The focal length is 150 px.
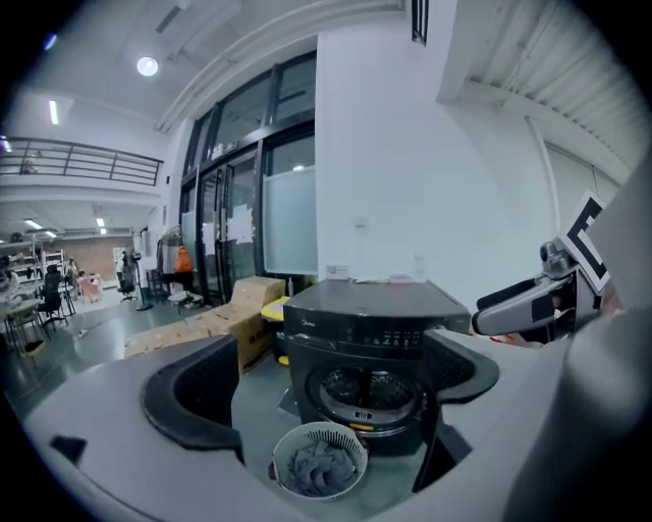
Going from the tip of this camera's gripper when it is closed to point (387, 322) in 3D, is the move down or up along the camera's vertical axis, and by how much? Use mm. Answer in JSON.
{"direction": "down", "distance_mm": 118}

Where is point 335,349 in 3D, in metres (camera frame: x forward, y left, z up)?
(0.439, -0.023, -0.279)

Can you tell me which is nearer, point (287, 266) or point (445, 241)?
point (445, 241)

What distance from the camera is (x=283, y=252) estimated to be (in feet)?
5.97

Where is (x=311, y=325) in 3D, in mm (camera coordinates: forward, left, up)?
(467, 55, -211)

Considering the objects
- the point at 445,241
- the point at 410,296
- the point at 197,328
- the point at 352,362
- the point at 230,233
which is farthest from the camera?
the point at 230,233

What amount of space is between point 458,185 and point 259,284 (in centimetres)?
193.6

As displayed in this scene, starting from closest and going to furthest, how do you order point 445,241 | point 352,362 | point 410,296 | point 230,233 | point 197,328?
point 352,362, point 410,296, point 445,241, point 197,328, point 230,233

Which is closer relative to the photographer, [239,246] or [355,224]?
[355,224]

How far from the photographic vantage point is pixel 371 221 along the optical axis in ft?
3.73

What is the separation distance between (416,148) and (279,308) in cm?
168.7

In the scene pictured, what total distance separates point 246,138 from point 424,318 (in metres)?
2.79

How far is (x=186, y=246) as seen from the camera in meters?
2.50

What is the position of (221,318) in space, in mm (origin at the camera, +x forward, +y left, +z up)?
(1101, 903, -499)

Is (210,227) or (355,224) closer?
(355,224)

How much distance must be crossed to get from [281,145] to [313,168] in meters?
0.72

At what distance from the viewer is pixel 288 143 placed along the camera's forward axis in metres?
1.70

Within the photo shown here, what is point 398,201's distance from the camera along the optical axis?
3.453ft

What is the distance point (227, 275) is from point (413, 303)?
2552mm

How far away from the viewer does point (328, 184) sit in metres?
1.21

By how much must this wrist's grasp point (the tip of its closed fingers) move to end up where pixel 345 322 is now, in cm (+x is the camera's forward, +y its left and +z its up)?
(31.4, -4.3, -12.9)

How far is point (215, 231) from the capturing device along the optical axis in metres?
2.12

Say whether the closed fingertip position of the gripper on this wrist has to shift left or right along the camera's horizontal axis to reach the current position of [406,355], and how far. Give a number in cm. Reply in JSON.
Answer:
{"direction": "right", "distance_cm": 21.6}

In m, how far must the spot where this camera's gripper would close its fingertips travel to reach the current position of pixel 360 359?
0.40

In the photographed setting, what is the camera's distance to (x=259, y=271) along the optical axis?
1878 millimetres

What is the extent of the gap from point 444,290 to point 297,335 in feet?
3.67

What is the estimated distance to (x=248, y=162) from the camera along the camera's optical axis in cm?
185.8
